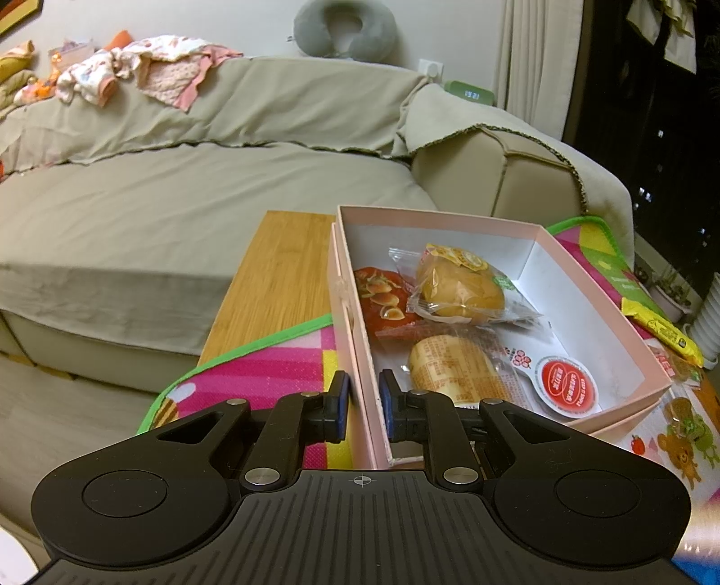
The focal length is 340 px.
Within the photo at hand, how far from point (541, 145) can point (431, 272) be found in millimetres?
341

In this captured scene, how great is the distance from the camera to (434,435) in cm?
7.4

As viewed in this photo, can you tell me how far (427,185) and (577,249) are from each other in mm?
374

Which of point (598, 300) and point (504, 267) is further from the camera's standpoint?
point (504, 267)

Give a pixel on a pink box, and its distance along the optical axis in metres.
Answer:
[598, 310], 0.208 metres

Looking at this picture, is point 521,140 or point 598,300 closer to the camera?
point 598,300

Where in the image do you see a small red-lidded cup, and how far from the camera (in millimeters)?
(567, 388), 195 millimeters

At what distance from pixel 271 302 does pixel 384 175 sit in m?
0.58

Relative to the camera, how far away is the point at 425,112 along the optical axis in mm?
664

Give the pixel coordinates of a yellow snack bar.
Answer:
(662,326)

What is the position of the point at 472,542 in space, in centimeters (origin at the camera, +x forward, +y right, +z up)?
(4.1, 1.8, -4.0)

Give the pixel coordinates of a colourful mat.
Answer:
(270, 364)

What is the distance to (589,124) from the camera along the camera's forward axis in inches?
24.80

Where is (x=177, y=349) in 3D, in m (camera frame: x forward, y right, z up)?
(0.503, -0.312, -0.090)

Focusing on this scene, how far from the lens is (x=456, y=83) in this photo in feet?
2.69

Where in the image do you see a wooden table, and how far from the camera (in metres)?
[279,269], 0.301 metres

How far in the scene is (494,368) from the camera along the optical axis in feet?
0.62

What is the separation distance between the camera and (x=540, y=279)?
273 millimetres

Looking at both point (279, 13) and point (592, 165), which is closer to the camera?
point (592, 165)

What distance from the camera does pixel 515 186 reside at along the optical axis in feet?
1.28

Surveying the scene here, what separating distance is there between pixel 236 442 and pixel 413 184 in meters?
0.74

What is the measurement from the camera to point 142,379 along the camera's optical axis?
1.846 ft

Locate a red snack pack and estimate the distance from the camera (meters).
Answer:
(382, 297), 0.220 meters
